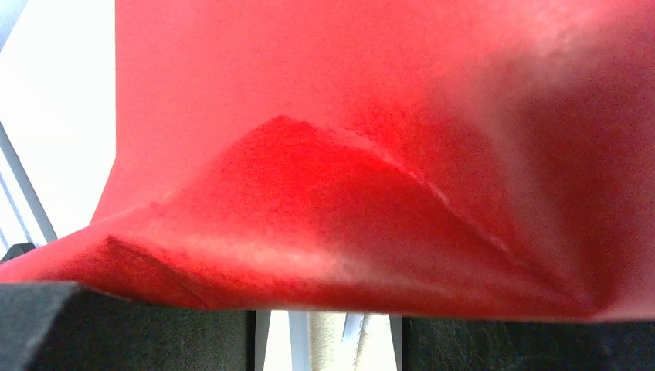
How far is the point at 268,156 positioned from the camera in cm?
8.0

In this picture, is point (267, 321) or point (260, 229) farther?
point (267, 321)

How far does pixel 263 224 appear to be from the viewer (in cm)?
6.4

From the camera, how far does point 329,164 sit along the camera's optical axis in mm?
78

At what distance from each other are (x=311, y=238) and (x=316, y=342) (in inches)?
5.00

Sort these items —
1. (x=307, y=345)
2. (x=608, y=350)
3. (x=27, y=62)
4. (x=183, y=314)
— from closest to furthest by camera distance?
1. (x=608, y=350)
2. (x=183, y=314)
3. (x=307, y=345)
4. (x=27, y=62)

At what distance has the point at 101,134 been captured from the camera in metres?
0.233

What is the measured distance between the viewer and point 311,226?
63 millimetres

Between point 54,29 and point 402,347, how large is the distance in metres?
0.328

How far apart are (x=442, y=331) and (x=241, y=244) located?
0.043 m

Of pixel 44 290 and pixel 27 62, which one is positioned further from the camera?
pixel 27 62

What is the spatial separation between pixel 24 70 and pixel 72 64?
2.48 inches

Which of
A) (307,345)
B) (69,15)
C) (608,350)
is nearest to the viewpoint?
(608,350)

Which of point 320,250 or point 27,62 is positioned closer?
point 320,250

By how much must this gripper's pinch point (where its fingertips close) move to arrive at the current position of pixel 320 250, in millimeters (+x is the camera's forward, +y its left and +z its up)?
(-90, 1, 5)

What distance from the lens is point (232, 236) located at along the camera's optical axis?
0.062 m

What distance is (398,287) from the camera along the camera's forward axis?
5.9cm

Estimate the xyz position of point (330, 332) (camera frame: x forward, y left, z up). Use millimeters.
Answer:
(165, 1, -71)

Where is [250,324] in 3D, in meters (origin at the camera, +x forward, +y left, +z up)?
(0.094, 0.023, -0.038)

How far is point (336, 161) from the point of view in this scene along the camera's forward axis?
7.9 centimetres

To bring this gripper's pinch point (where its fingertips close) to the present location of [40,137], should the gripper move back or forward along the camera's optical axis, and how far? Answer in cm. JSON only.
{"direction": "forward", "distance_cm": 11.1}

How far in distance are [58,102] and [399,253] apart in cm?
30.3

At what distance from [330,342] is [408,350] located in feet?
0.257

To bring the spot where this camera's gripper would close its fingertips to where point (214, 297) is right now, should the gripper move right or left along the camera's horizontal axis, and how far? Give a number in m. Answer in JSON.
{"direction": "left", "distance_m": 0.020}

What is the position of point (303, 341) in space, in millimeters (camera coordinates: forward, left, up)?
(167, 15, -76)

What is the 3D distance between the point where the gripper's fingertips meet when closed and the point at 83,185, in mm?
204

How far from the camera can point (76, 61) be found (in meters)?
0.243
